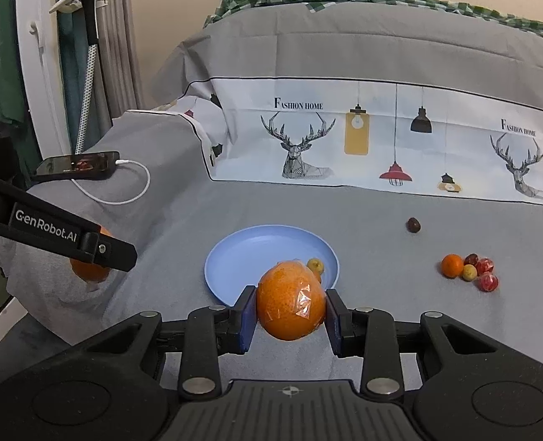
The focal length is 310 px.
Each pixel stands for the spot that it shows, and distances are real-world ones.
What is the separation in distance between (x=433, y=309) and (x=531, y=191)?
53.6 centimetres

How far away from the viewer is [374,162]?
727mm

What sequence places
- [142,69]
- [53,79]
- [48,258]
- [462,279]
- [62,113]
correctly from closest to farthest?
[48,258]
[462,279]
[53,79]
[62,113]
[142,69]

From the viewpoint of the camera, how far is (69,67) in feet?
2.685

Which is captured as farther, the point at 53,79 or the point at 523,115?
the point at 53,79

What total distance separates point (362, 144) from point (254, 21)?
0.451 meters

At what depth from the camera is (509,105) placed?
1.983 feet

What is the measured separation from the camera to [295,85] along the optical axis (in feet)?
2.473

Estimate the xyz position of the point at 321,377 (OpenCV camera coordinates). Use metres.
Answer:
(0.054, 0.178, 0.321)

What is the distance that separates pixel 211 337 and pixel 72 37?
114.7 centimetres

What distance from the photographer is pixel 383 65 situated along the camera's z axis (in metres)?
0.678

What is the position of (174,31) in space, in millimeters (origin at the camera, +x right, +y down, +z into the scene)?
(-360, -680, 945)

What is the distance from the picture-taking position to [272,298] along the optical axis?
124mm

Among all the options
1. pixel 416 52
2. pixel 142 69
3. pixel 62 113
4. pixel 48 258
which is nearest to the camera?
pixel 48 258

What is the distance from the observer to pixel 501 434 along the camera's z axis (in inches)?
1.32

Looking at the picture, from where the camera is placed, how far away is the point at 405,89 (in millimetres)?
681

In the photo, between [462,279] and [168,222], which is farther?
[168,222]

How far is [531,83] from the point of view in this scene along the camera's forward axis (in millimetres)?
556

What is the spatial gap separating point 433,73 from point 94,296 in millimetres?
848

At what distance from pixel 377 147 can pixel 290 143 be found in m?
0.221

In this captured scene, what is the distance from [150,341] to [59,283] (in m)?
0.344

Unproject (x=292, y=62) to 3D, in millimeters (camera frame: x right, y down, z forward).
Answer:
(49, -408, 737)

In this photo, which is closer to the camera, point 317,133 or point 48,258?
point 48,258
